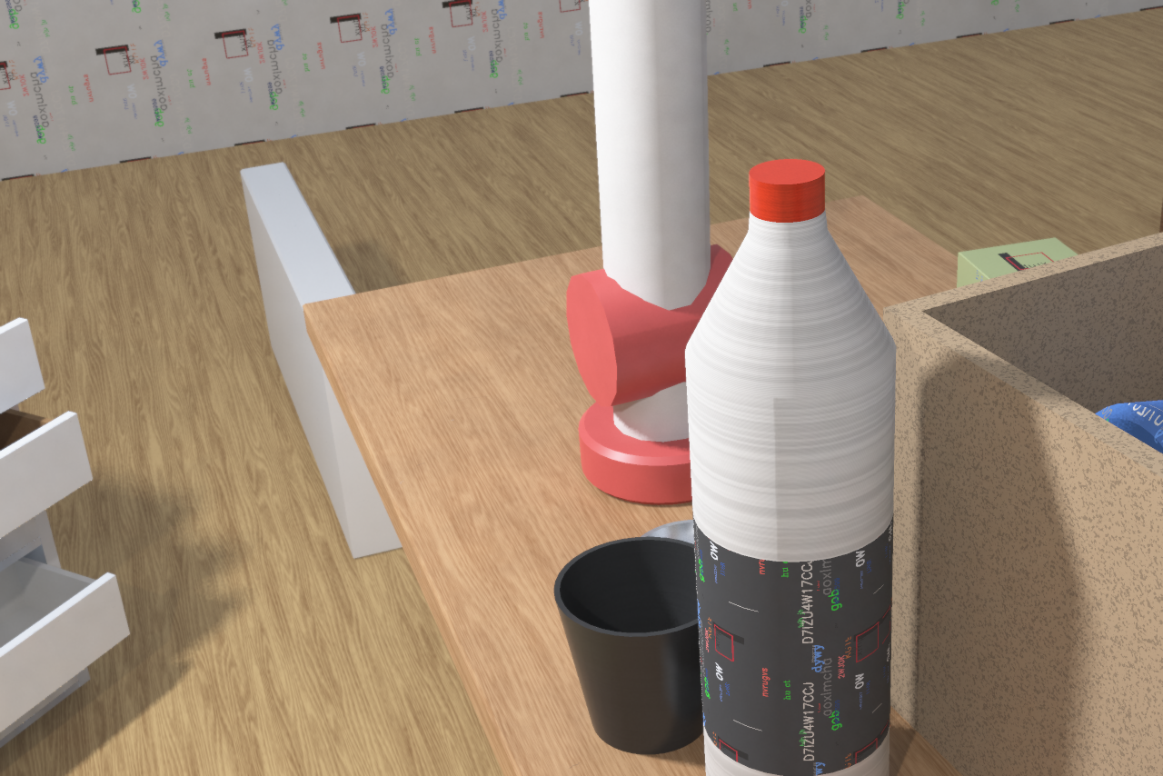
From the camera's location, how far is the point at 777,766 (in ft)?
2.361

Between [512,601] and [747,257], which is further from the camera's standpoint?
[512,601]

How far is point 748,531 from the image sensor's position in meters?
0.668

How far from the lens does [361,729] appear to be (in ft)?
5.865

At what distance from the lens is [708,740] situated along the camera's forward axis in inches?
29.58

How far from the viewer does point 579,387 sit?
1169 mm

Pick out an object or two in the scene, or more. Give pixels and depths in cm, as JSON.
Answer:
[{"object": "bottle", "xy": [792, 497], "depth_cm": 65.4}]

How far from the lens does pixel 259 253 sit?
100.05 inches

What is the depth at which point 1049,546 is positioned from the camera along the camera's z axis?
65.8cm

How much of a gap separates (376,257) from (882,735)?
7.904 feet

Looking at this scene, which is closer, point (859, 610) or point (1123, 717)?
point (1123, 717)

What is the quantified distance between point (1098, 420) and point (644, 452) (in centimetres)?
41.5

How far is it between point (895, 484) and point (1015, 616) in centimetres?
9.4

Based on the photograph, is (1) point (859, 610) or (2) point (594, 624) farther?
(2) point (594, 624)

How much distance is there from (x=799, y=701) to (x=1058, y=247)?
0.553m

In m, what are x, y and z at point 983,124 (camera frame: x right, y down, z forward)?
(0.876, -0.575, 3.485)

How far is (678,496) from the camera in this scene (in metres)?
1.006

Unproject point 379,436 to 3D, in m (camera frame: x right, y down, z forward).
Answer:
(-0.142, 0.034, 1.124)
